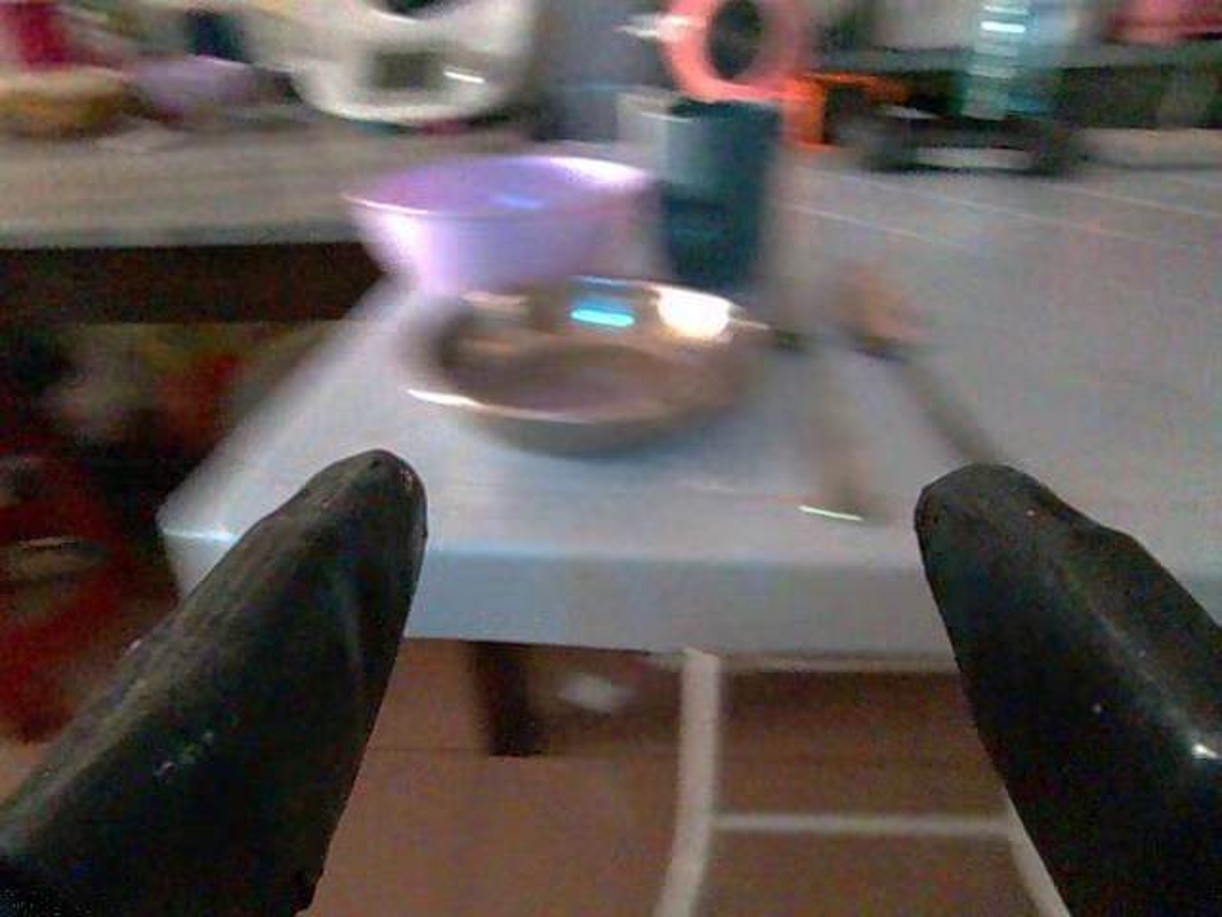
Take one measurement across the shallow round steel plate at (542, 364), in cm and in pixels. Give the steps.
Physical size: about 13.7 cm
Endpoints: (424, 364), (753, 364)
Size in the image = 753 - 424 = 329 px
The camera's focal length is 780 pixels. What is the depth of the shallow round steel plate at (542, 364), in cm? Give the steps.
Distance from the camera = focal length * physical size / size in the image = 780 * 13.7 / 329 = 32.5 cm
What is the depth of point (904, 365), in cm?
33.7
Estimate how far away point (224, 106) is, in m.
1.037
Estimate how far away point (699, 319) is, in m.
0.345
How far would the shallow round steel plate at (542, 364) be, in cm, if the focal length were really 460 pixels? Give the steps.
Distance from the camera = focal length * physical size / size in the image = 460 * 13.7 / 329 = 19.2 cm
